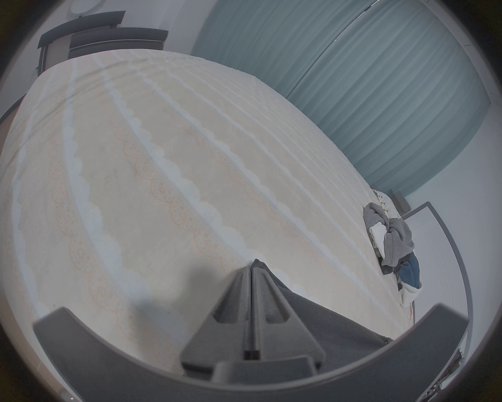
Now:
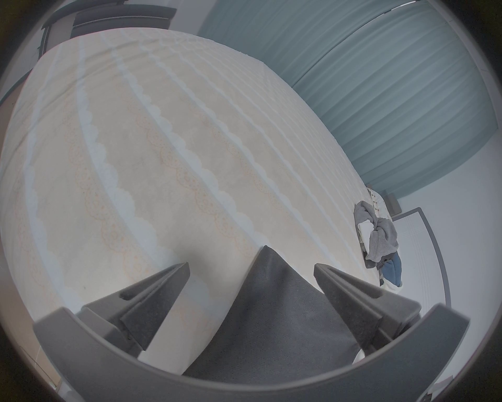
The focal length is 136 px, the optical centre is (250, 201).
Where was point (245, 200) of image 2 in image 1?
[233, 212]
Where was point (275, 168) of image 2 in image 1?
[270, 174]
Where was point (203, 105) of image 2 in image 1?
[187, 115]
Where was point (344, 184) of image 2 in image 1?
[349, 187]
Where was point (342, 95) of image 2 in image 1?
[336, 99]
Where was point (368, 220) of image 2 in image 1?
[379, 222]
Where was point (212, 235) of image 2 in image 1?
[189, 255]
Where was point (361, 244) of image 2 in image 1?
[376, 249]
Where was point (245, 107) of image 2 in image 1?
[235, 115]
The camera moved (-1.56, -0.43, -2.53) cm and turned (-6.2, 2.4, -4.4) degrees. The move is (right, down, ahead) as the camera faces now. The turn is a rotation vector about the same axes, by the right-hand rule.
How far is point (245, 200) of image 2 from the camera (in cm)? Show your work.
In image 1: (233, 212)
Lens distortion: small
Corrected for the turn = (233, 212) rotated by (6.2, -2.4, 4.4) degrees = (227, 196)
Disparity in x = 227 − 245 = -18 px
Pixels from centre = 227 − 250 = -23 px
Depth = (focal length × move right − pixels from centre × move ahead) ÷ disparity = (136 × (-1.56) − (-23) × (-2.53)) ÷ (-18) = (-212.16 − 58.19) ÷ (-18) = -270.35 ÷ (-18) = 15.0 cm
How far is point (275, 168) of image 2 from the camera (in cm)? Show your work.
In image 1: (270, 174)
Lens distortion: small
Corrected for the turn = (270, 174) rotated by (6.2, -2.4, 4.4) degrees = (267, 160)
Disparity in x = 267 − 275 = -8 px, too small to triangulate
Depth ≈ 21.2 cm
